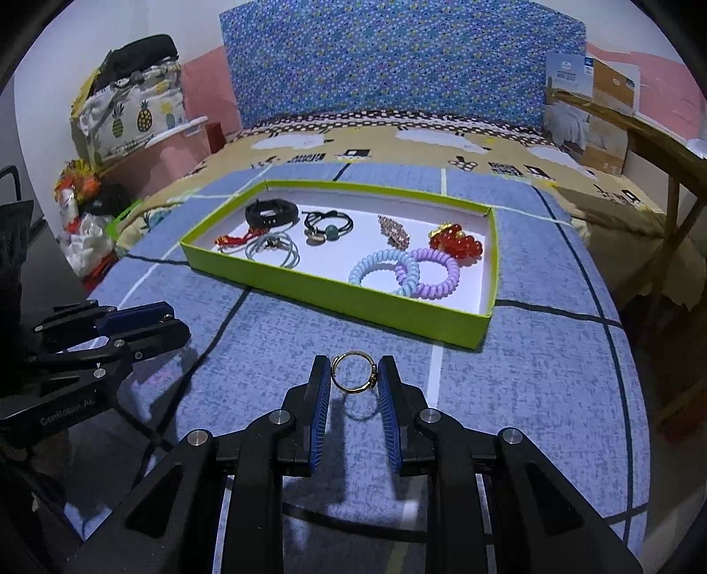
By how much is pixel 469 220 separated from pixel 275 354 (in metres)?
0.219

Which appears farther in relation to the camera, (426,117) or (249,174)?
(426,117)

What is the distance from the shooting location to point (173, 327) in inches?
5.43

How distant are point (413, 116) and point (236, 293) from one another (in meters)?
1.287

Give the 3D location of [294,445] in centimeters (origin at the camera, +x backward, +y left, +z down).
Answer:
(-6.9, 1.6, 4.3)

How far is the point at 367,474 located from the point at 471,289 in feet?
0.503

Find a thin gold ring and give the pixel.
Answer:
[354,356]

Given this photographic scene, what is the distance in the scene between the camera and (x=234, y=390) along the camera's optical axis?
0.154 m

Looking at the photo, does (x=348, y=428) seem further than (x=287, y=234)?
No

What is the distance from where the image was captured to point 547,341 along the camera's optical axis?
157 millimetres

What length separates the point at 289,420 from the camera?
0.076m

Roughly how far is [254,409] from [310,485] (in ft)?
0.187

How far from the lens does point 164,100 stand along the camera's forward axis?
681mm

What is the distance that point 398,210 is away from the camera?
278 mm

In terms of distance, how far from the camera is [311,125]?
1050 millimetres

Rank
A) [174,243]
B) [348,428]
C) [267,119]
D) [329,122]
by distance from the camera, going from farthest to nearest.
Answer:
1. [267,119]
2. [329,122]
3. [174,243]
4. [348,428]

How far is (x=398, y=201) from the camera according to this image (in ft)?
0.895

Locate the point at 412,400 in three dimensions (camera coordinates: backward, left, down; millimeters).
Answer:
(-90, -22, 37)
